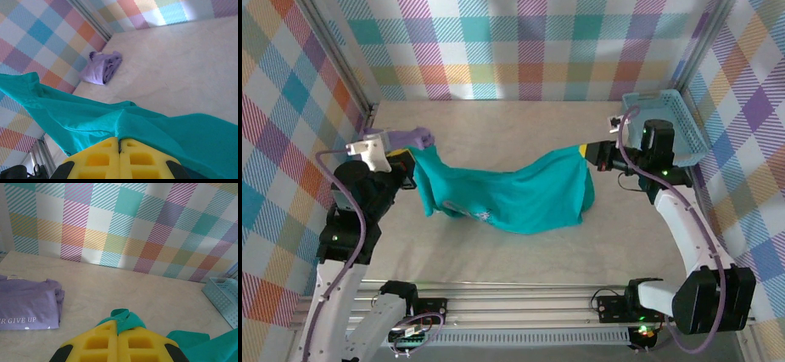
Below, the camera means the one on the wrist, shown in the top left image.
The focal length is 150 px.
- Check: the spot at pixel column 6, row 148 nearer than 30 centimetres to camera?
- No.
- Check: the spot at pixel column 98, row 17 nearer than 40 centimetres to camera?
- No.
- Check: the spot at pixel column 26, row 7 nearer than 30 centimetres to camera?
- No.
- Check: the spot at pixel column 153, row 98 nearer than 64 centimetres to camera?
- Yes.
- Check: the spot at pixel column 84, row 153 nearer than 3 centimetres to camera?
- No.
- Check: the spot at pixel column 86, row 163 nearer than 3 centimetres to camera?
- No.
